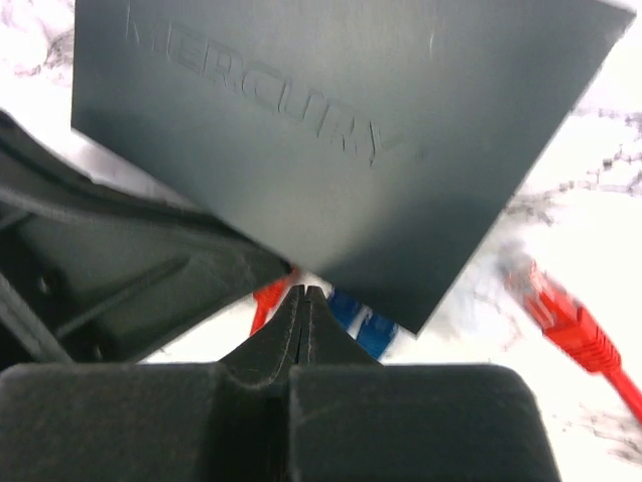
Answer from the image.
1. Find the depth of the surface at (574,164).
4.5 inches from the camera.
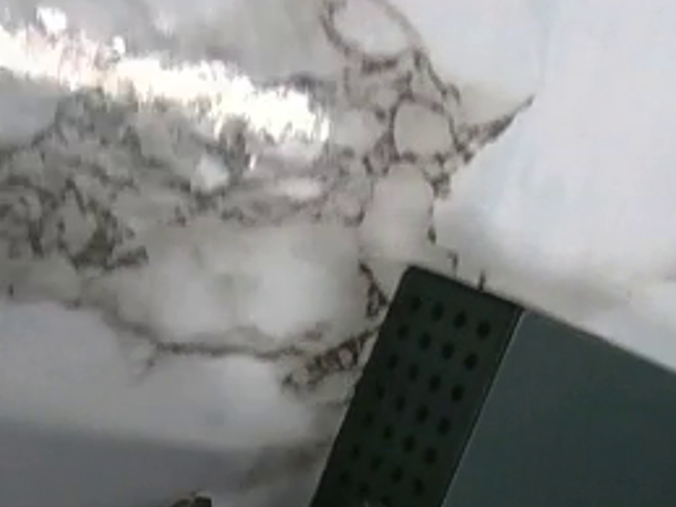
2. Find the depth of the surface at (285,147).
5.7 inches from the camera.
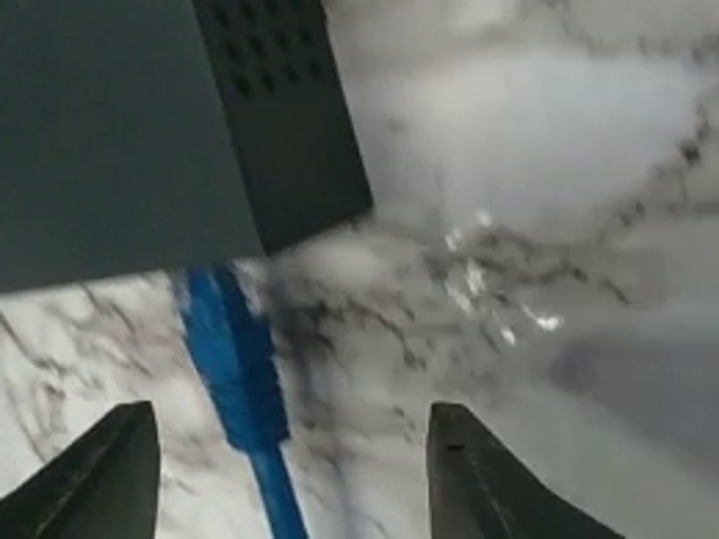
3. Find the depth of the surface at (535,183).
5.9 inches from the camera.
